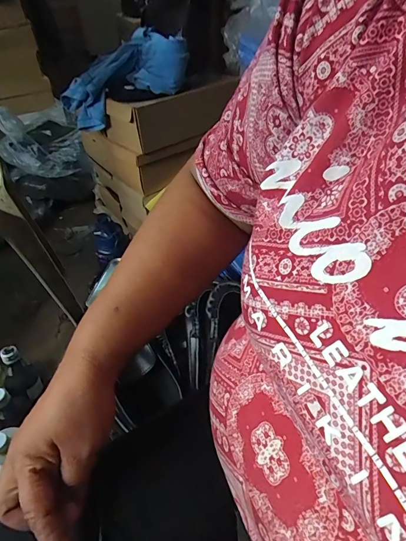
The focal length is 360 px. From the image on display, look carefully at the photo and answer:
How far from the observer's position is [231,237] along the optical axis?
0.34 metres

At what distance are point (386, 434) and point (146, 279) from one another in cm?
21.1

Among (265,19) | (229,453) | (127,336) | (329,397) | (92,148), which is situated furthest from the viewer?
(92,148)

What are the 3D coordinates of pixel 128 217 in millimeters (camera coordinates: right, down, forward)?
(-217, -155, 1049)

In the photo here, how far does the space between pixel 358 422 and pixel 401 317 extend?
43mm

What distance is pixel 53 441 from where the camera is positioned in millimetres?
250

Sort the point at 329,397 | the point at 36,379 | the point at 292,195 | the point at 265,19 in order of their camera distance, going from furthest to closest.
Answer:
the point at 36,379 > the point at 265,19 > the point at 292,195 > the point at 329,397

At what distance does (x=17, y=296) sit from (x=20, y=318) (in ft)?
0.44

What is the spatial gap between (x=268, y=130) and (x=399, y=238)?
125 mm

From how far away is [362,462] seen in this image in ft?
0.44

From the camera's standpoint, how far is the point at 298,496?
180 mm

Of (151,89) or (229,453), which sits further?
(151,89)

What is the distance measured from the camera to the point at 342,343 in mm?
147

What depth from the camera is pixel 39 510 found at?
23.8 centimetres

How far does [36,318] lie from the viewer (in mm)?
1054

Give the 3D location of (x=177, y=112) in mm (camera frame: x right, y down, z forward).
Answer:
(-59, -377, 854)

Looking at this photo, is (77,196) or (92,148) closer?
(92,148)

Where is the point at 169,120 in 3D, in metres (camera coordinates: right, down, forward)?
(-0.080, -0.354, 0.845)

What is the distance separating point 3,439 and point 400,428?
0.70 meters

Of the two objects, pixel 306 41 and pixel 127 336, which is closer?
pixel 306 41

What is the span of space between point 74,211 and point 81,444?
4.572 feet

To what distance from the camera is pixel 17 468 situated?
0.809ft

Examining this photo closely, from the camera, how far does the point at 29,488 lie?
0.24 m
